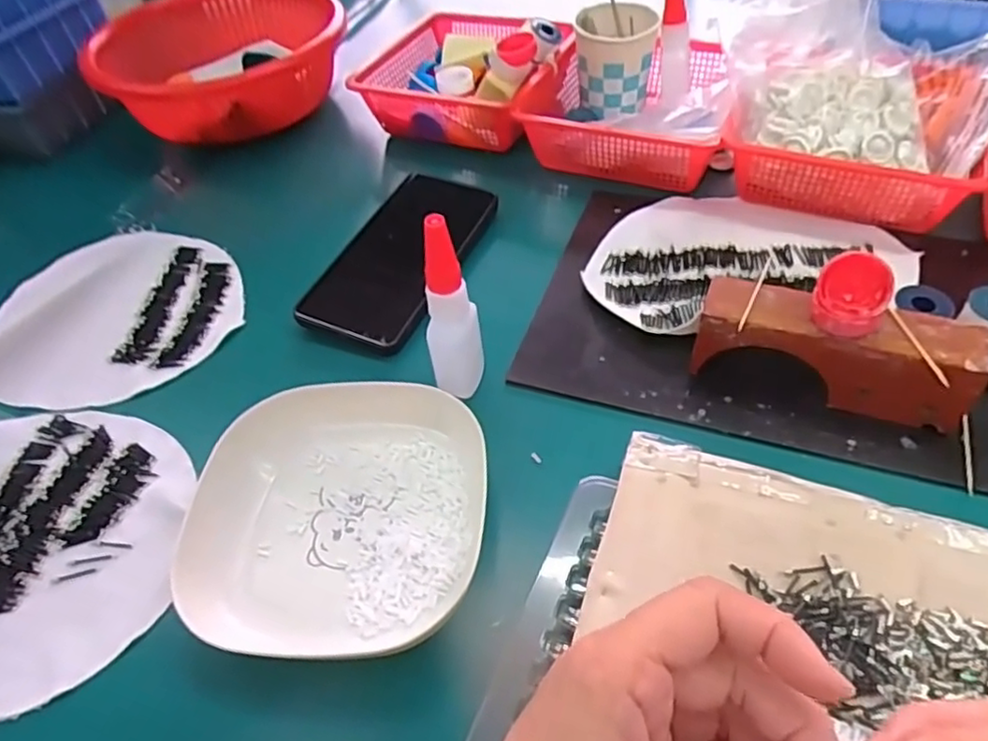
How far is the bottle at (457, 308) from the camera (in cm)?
34.9
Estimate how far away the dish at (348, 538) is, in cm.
33.0
